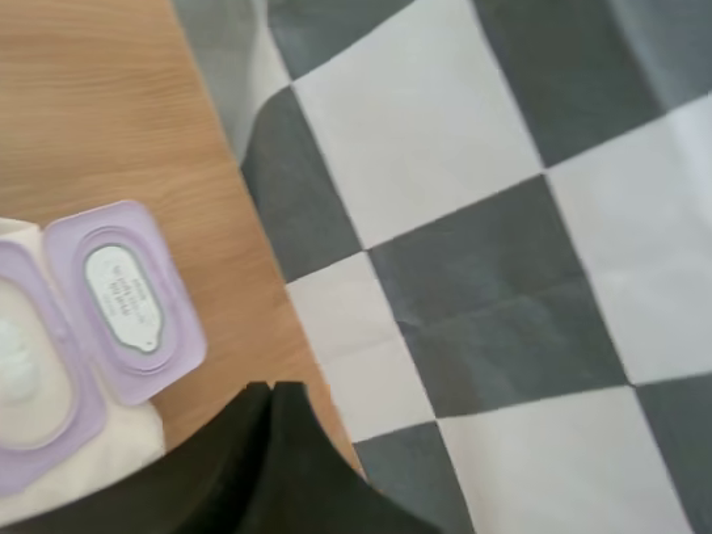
| the open lid at (x=127, y=295) camera distance | 0.29 m. |
| the surface at (x=672, y=529) camera distance | 0.33 m. |
| the surface at (x=146, y=53) camera distance | 0.43 m. |
